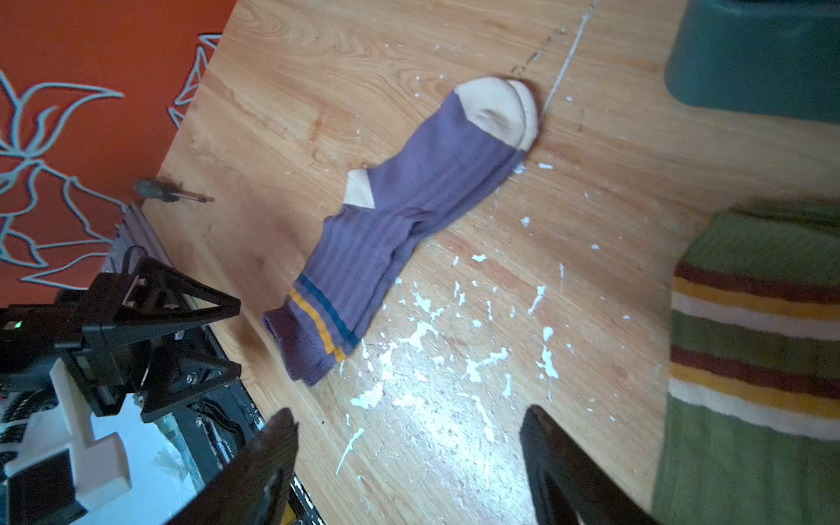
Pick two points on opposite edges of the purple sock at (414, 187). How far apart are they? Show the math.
True size ~ 30.5 cm
Edge pixels: (279, 345), (505, 82)
Size in the image = sqrt((505 - 279)**2 + (345 - 82)**2) = 347 px
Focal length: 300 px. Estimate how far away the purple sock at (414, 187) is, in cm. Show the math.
Depth = focal length * true size / size in the image = 300 * 30.5 / 347 = 26.4 cm
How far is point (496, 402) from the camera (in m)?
0.221
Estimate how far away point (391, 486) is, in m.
0.247
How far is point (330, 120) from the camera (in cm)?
34.9
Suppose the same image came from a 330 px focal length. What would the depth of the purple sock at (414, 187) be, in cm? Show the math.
Depth = focal length * true size / size in the image = 330 * 30.5 / 347 = 29.0 cm
